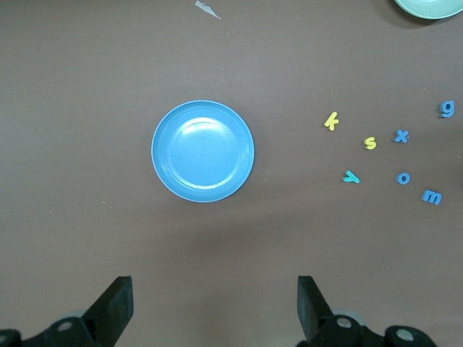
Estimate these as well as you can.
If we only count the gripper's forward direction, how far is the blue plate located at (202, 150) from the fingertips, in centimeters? Estimated 40.4 cm.
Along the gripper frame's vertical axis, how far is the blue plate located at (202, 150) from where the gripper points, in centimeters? Move the gripper 7.9 cm up.
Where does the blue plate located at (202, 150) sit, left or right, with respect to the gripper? Easy: left.
